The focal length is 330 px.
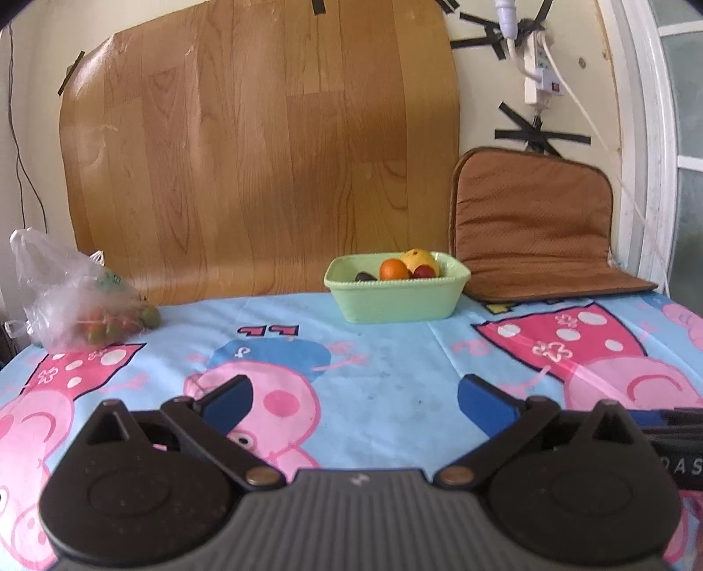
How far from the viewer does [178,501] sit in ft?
0.151

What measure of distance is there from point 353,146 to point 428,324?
29.0cm

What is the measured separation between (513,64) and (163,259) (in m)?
0.727

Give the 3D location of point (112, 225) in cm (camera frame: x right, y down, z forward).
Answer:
(-47.4, -14.7, 48.3)

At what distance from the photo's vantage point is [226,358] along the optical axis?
0.313 m

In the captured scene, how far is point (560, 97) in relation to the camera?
0.438m

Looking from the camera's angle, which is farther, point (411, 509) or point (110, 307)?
point (110, 307)

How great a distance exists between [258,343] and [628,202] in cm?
74.4

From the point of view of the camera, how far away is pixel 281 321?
401mm

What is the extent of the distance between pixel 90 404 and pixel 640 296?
72.7 centimetres

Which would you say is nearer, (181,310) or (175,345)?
(175,345)

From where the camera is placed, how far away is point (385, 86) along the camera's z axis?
415 millimetres

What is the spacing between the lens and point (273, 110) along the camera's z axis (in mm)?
427

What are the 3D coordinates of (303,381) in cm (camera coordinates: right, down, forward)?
(-4.9, 6.9, 27.7)

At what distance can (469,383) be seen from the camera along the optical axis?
0.128 metres

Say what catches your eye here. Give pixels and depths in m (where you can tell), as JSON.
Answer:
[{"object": "wood-pattern board", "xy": [264, 145], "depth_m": 0.450}, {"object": "brown cushion", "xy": [532, 229], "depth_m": 0.513}, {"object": "clear plastic bag", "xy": [75, 299]}, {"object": "cartoon-pig tablecloth", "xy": [387, 374], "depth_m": 0.280}, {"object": "pale green dish", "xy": [396, 303], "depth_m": 0.361}, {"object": "yellow fruit", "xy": [421, 259], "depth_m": 0.440}]

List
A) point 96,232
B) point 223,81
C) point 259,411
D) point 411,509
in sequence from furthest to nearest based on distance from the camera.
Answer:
point 96,232, point 223,81, point 259,411, point 411,509

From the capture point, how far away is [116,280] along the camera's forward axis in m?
0.386
